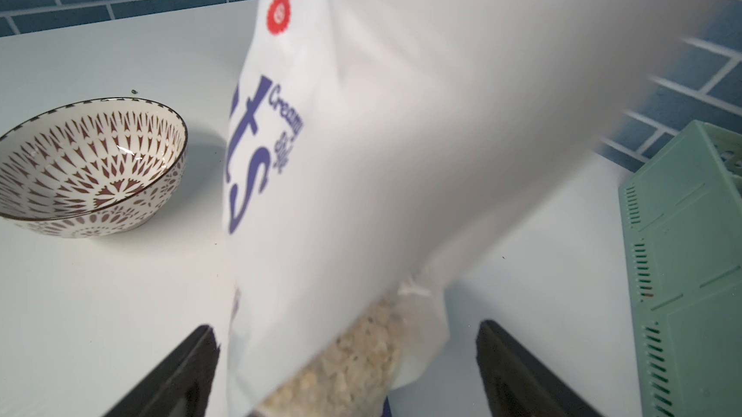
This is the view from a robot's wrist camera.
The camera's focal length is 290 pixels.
Find the left/right offset of the breakfast bowl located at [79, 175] relative to the tips of the gripper. -> Left by 8.2 inches
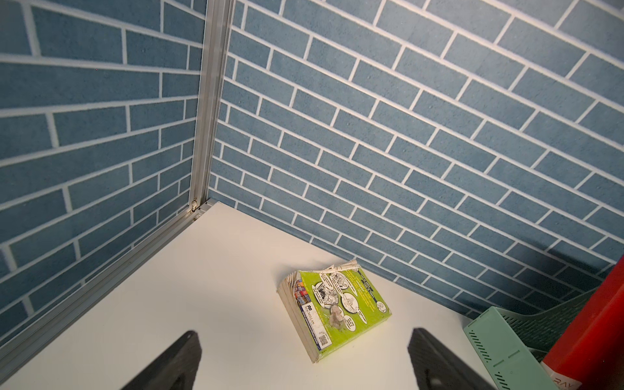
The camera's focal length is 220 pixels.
Find the left/right offset of the green book relative to the tips of the gripper. -> Right by 2.0 inches
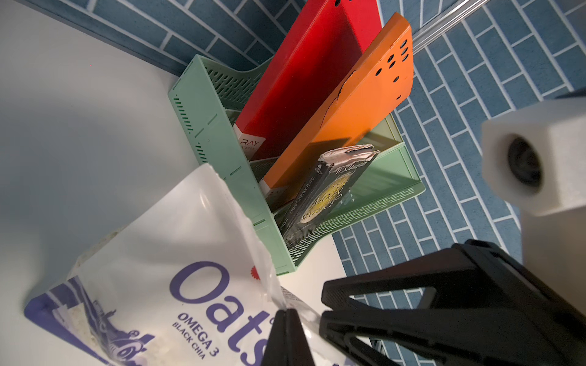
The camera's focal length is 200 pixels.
Find the left/right offset of the black book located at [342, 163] relative to the tips of the gripper. -> Right by 2.7 inches
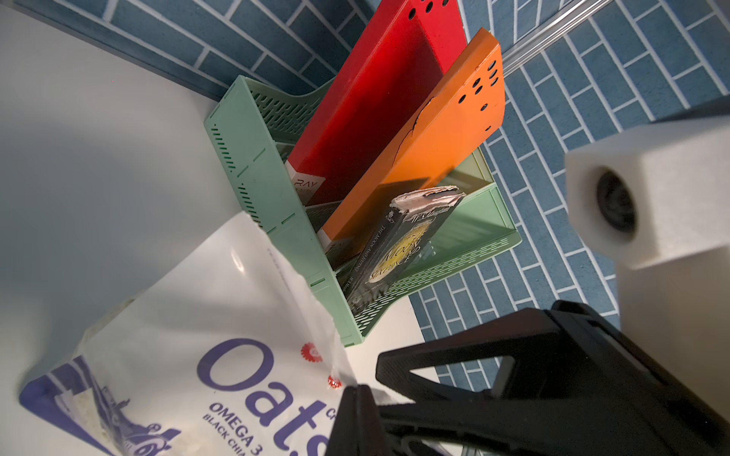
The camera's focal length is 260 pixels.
Find the left/right offset of the black book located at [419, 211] relative to the tips of the gripper. -> Right by 2.4 inches
